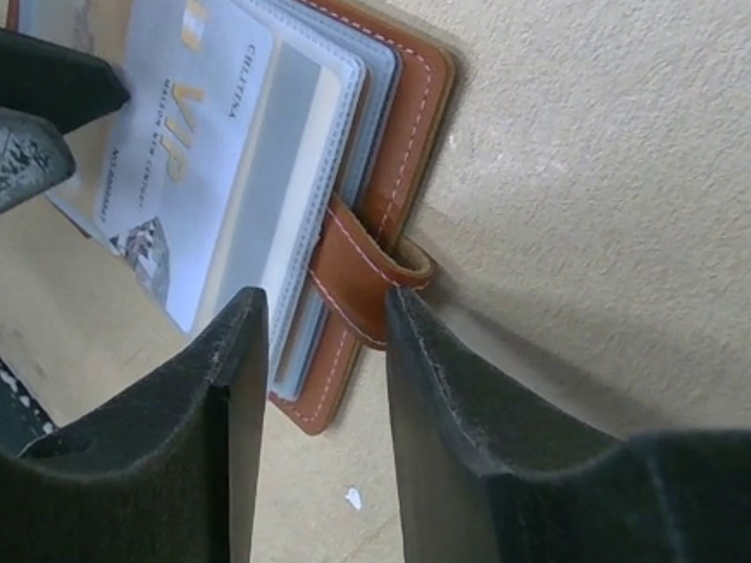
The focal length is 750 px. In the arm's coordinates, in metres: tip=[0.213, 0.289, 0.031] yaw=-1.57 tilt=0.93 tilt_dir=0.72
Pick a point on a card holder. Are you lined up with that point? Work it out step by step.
Card holder: pixel (366, 262)
Where the gripper would land if it went straight down: (361, 286)
Error right in the image ~ 0.002 m
Error up in the image ~ 0.006 m
Image right, in the arm's axes = (cos(yaw), sin(yaw)) = (cos(-1.57), sin(-1.57)) = (0.001, -1.000)
Image up, in the arm's axes = (-sin(yaw), cos(yaw)) = (1.000, 0.001)
Move = error right * image right + error up * image up = 0.002 * (0.001, -1.000) + 0.006 * (1.000, 0.001) = (0.006, -0.002) m
Goal = tip + move = (0.213, 0.289) + (0.006, -0.002) = (0.219, 0.287) m
Length of the move = sqrt(0.006**2 + (-0.002)**2) = 0.006 m
Lined up (within 0.02 m)? 0.006 < 0.02, so yes
